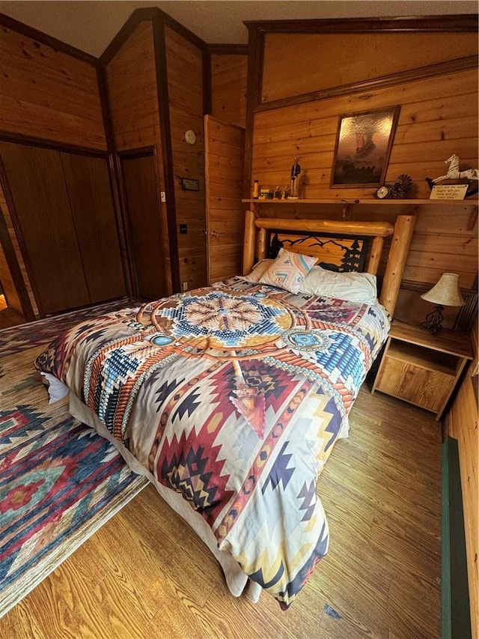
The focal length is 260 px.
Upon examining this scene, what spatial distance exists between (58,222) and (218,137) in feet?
7.21

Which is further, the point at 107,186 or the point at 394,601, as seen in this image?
the point at 107,186

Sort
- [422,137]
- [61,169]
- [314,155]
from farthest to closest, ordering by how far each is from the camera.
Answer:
[61,169] > [314,155] > [422,137]

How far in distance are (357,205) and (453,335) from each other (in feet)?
4.37

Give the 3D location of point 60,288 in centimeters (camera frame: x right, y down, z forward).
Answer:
(-235, -40, 344)

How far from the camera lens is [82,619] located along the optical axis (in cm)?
97

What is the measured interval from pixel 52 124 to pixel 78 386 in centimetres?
328

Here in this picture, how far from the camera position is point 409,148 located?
205cm

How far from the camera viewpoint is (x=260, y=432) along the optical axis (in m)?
0.91

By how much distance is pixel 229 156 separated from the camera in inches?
117

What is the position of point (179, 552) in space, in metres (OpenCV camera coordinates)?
(-0.27, 1.03, 1.16)

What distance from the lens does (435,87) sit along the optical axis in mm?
1885

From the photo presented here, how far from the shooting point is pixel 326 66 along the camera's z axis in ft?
7.48

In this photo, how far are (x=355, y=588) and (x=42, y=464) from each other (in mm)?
1680

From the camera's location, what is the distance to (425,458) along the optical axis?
5.31 feet

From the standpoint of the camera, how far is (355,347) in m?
1.48

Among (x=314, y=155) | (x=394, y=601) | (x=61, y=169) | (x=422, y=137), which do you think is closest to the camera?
(x=394, y=601)

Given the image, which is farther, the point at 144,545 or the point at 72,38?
the point at 72,38

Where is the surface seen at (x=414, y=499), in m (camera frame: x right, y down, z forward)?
(0.93, 0.96, 1.39)

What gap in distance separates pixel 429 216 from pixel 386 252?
389mm

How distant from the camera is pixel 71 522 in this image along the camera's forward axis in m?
1.25

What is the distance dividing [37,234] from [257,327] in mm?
3108

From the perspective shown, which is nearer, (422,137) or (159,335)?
(159,335)
